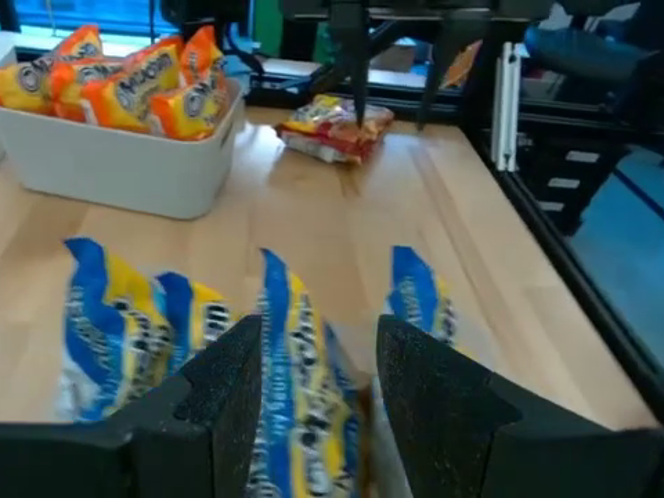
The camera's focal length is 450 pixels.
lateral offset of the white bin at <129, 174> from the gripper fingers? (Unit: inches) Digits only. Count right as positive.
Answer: -5.2
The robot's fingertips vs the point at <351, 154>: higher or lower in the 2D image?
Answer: lower
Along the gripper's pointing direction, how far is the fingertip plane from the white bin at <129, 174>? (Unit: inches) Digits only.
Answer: 10.6
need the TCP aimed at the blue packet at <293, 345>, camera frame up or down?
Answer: down
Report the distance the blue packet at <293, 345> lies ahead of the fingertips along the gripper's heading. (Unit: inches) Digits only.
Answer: 2.6
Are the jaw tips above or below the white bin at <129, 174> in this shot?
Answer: below
